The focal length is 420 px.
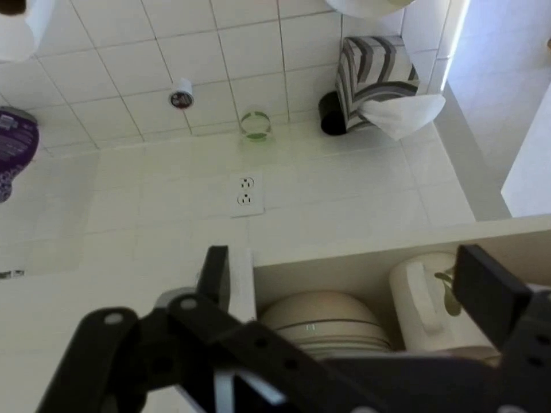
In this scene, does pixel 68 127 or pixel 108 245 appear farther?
pixel 68 127

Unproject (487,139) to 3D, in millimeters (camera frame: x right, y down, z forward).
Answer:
(1042, -329, 2104)

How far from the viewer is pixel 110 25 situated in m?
0.715

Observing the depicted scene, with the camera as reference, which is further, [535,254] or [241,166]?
[241,166]

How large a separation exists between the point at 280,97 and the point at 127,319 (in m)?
0.827

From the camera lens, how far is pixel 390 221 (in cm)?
77.7

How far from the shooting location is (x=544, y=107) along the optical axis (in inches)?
27.02

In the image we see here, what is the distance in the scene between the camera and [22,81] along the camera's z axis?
784mm

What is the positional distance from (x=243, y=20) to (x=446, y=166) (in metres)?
0.471

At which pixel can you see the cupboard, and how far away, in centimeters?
(430, 235), 43.6 centimeters

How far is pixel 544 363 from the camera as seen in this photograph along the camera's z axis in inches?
3.39

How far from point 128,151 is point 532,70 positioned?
2061 mm

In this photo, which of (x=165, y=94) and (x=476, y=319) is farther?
(x=165, y=94)

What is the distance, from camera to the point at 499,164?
200.8cm

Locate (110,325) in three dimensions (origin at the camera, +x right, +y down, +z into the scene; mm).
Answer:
(-41, 30, 103)

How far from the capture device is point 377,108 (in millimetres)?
739

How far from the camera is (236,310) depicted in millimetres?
392

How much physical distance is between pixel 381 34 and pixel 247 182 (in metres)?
0.379
